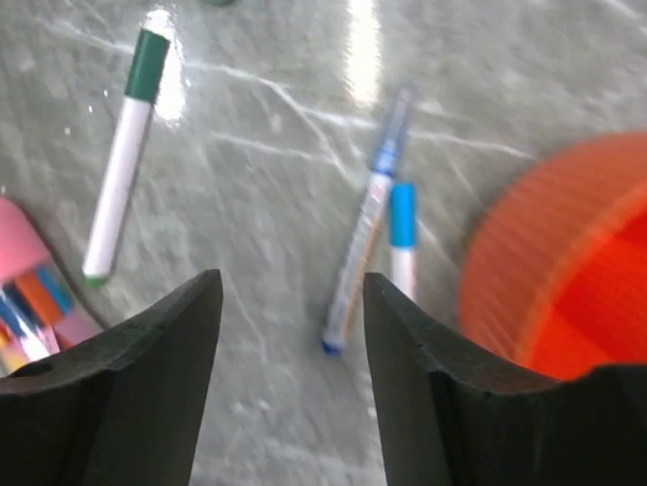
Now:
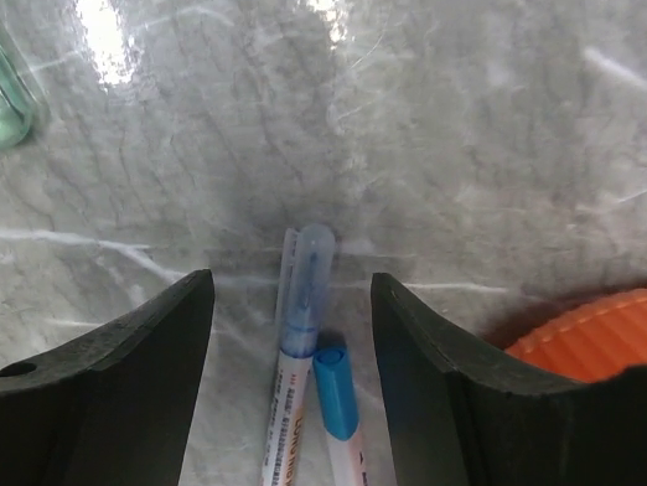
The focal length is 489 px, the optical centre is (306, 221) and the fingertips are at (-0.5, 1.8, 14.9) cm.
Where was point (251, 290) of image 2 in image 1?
[353, 128]
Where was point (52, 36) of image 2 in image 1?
out of view
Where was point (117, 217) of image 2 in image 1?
[274, 63]
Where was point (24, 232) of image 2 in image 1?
[212, 66]
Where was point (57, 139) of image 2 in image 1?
[249, 5]
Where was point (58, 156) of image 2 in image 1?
[247, 16]
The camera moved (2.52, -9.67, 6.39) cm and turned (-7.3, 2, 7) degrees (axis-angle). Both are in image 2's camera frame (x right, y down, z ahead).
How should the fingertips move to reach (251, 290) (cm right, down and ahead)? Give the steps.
Same point in image 1: (353, 128)
Lens distortion: small
Without the rotation = (353, 128) rotated by (7.3, -2, -7) degrees = (321, 58)
Disparity in y = 58 - 290 = -232 px
Pixels from centre = 58 - 221 = -163 px
Depth = (focal length × move down - pixels from centre × move ahead) / disparity = (489 × (-9.67) - (-163) × 6.39) / (-232) = (-4728.63 - (-1041.57)) / (-232) = -3687.06 / (-232) = 15.9 cm
Right of the camera = (x - centre x) × depth / focal length = (251 - 306) × 15.9 / 489 = -1.8 cm
Down from the camera = (y - centre y) × depth / focal length = (290 - 221) × 15.9 / 489 = 2.2 cm
Offset = (right, down, depth) - fingertips = (-1.8, 2.2, 15.9) - (-0.5, 1.8, 14.9) = (-1.3, 0.4, 1.0) cm
Between the fingers? yes
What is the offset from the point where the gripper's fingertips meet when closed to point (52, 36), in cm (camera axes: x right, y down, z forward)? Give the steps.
Same point in image 1: out of view, so can't triangulate
Depth ≈ 13.1 cm
Right of the camera = (x - centre x) × depth / focal length = (52 - 306) × 13.1 / 489 = -6.8 cm
Down from the camera = (y - centre y) × depth / focal length = (36 - 221) × 13.1 / 489 = -5.0 cm
Offset = (right, down, depth) - fingertips = (-6.8, -5.0, 13.1) - (-0.5, 1.8, 14.9) = (-6.3, -6.8, -1.8) cm
Between the fingers? no
